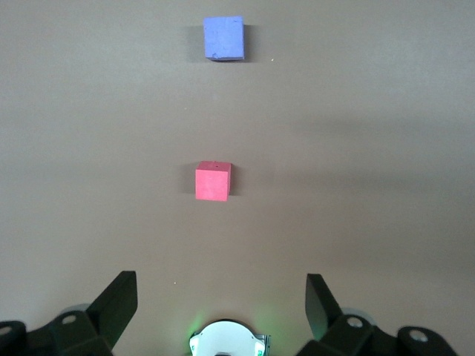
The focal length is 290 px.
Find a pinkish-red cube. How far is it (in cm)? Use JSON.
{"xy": [213, 174], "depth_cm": 52.6}
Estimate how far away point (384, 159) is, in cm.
55.9
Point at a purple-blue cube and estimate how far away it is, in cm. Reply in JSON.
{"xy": [223, 31], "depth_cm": 45.0}
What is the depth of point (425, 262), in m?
0.625
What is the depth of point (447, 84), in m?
0.510
